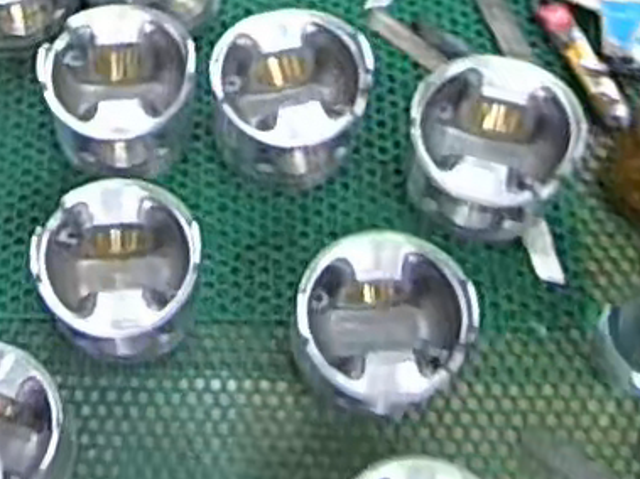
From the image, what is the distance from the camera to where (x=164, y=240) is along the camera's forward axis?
80.3 centimetres

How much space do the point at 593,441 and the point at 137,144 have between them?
38.9 cm

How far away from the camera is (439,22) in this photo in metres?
0.937

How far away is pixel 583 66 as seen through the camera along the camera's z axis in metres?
0.913

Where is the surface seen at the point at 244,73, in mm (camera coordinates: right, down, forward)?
(-58, -126, 827)

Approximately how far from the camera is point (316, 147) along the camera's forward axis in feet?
2.682

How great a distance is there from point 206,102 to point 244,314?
17.5 cm

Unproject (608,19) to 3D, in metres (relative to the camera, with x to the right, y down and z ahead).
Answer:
(0.228, -0.178, 0.921)

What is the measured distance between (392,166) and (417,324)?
153 mm

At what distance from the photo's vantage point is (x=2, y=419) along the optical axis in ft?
2.422

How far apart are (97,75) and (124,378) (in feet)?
0.768

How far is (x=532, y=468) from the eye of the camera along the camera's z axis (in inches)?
32.08

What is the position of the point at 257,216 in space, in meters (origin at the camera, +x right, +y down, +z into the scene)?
(-0.050, -0.018, 0.858)

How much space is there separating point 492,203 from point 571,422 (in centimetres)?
17.0

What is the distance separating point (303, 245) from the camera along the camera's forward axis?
856 mm

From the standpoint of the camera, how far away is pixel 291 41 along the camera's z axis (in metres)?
0.829

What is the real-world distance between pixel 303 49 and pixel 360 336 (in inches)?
8.73

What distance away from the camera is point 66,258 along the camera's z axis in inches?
30.00
